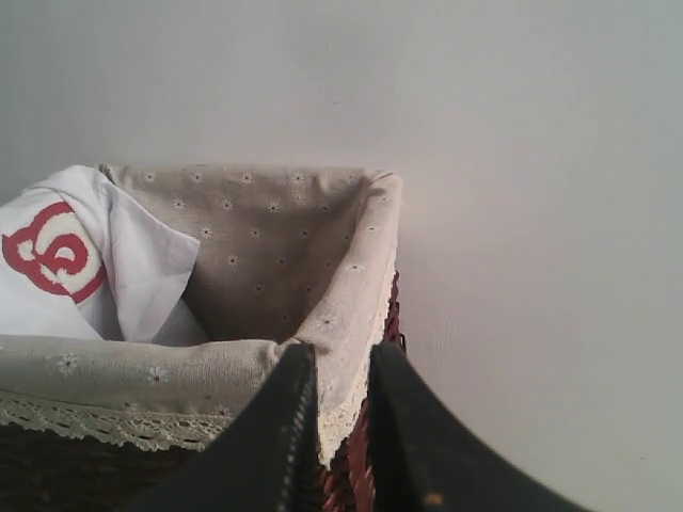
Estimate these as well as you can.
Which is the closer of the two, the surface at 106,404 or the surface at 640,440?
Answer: The surface at 106,404
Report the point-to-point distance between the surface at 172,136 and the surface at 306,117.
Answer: Approx. 12.3cm
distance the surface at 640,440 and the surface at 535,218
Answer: Approx. 24.3cm
